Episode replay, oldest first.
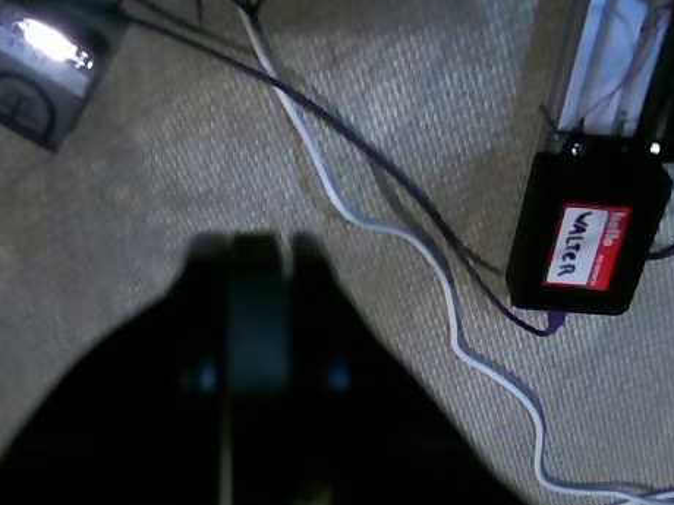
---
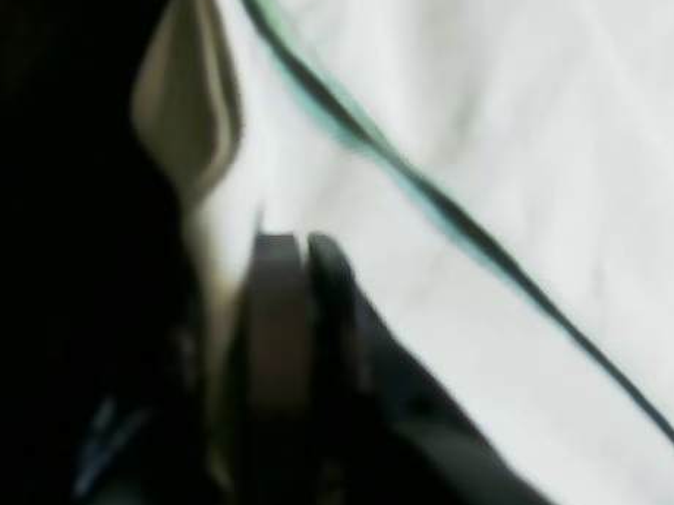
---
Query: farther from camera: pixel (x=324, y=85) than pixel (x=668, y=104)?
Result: No
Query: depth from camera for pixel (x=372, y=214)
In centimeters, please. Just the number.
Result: 15.3
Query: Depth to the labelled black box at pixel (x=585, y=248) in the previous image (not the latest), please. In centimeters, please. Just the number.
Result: 63.8
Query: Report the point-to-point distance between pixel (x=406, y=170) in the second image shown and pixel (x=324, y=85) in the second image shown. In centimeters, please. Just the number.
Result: 2.4
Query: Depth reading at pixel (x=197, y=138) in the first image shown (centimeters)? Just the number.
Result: 67.0
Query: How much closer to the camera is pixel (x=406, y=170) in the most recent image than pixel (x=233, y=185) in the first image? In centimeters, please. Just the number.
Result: 53.5
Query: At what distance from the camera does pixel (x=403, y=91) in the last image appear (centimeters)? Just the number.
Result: 15.5
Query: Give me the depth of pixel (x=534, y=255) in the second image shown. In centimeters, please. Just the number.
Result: 17.4
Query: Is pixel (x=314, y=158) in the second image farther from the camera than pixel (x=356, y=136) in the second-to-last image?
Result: No
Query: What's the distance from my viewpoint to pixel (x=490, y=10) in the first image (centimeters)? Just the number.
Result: 62.0
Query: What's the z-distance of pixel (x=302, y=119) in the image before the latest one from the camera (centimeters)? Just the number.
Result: 66.1
